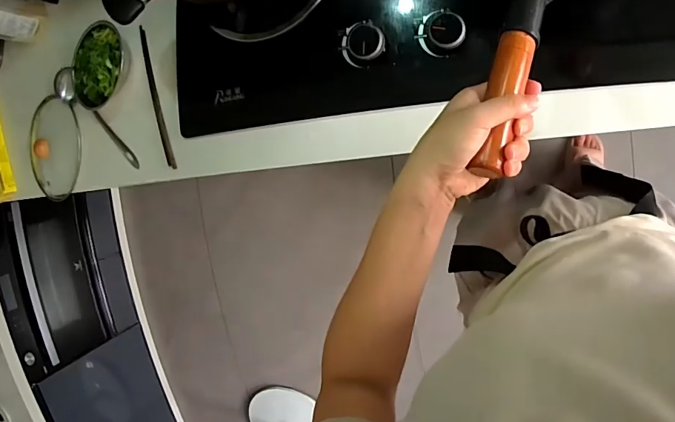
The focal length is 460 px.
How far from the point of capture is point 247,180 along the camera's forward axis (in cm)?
156.0

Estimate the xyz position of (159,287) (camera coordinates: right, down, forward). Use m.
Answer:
(-0.758, 0.323, 1.785)

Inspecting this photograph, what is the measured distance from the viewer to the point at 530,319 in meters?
0.26

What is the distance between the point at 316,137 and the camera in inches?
23.29

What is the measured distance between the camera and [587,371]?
192mm

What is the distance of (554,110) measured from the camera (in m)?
0.52

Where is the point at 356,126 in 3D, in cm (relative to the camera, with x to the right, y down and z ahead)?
(2.3, -10.7, 57.3)

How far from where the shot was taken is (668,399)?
0.497ft

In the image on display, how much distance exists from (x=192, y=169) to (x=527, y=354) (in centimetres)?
59.5

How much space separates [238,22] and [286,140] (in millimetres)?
173

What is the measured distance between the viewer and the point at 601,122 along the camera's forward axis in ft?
1.67

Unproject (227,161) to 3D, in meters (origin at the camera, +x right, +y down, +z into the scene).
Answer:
(-0.169, -0.070, 0.674)

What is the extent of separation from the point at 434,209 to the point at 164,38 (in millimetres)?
553

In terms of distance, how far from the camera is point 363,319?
15.03 inches

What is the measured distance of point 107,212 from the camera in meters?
1.67
